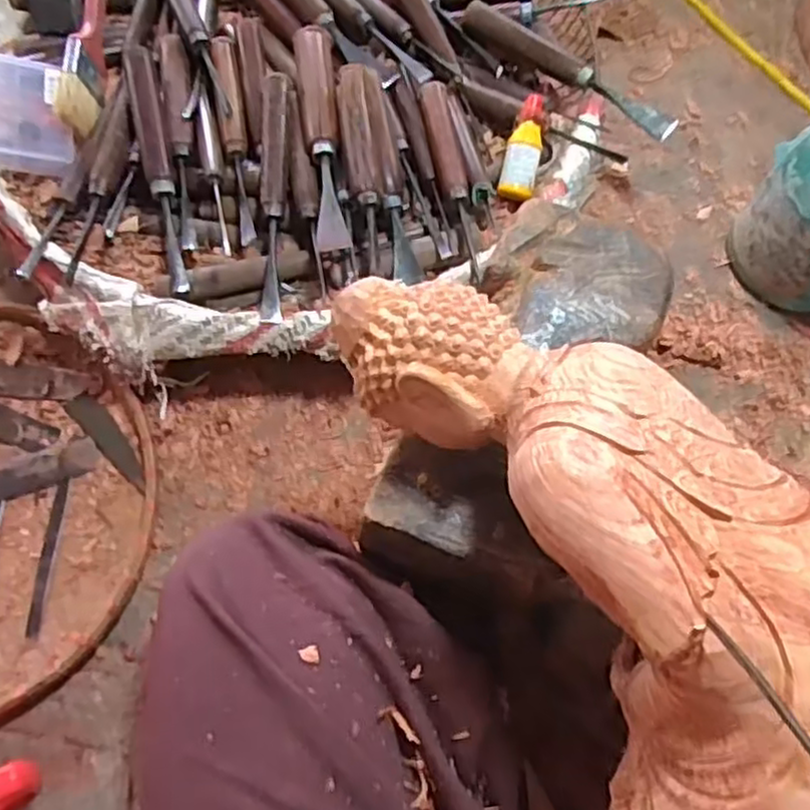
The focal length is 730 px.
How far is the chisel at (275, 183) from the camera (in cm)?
50.8
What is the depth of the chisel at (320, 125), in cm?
52.3
